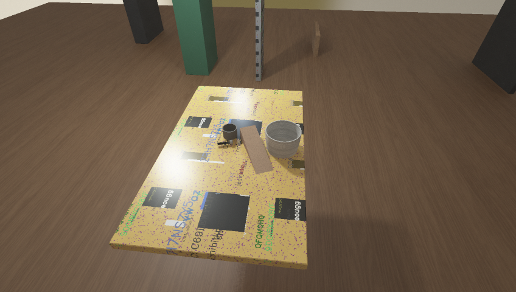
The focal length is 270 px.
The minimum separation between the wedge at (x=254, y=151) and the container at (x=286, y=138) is 0.9 cm.
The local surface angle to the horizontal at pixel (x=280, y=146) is 88 degrees.
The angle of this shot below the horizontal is 41 degrees.
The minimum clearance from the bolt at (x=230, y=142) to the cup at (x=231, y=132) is 1.4 cm.
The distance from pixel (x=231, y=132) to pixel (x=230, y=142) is 3.7 cm.
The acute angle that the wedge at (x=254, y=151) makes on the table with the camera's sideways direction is 72 degrees.
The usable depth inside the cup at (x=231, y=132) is 3.3 cm.
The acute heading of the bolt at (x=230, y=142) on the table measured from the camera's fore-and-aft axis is 81 degrees.
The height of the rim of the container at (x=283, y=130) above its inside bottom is 7.5 cm.
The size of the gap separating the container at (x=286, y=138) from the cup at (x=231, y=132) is 11.7 cm.
